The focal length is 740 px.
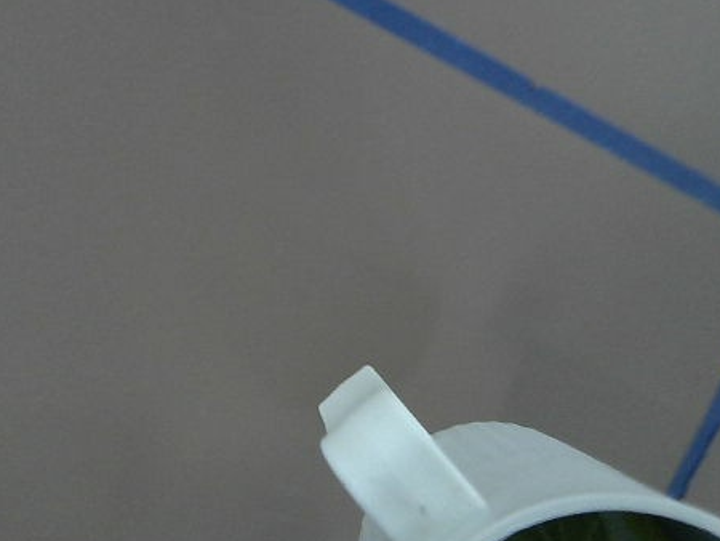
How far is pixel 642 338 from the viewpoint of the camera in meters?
0.302

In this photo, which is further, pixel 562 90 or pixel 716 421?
pixel 716 421

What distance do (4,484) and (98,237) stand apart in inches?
3.77

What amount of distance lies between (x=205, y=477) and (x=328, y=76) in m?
0.155

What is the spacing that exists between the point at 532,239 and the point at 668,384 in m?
0.084

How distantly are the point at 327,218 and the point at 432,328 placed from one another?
0.059 m

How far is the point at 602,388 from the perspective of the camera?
0.301 metres

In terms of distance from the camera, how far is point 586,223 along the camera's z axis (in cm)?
29.3

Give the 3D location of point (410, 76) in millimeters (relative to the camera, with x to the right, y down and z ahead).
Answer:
(19, -72, 274)

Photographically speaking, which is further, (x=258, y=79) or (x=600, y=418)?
(x=600, y=418)

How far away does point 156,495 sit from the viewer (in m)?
0.275

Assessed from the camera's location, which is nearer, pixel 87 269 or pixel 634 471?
pixel 87 269

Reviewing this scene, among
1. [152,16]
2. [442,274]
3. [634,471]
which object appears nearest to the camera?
[152,16]

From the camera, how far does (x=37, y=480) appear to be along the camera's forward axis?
0.876 ft

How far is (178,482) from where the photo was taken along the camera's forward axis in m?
0.276

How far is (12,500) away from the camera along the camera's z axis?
26.6cm

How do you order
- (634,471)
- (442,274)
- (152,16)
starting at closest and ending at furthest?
(152,16)
(442,274)
(634,471)

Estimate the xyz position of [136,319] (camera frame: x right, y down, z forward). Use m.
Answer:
(-0.081, 0.018, 0.267)

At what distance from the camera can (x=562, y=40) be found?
283 mm

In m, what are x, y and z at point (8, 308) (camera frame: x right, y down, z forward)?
(-0.124, 0.013, 0.259)

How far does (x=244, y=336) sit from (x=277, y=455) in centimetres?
4.7

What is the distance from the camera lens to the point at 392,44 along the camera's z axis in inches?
10.70

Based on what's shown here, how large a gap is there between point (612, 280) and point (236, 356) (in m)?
0.149
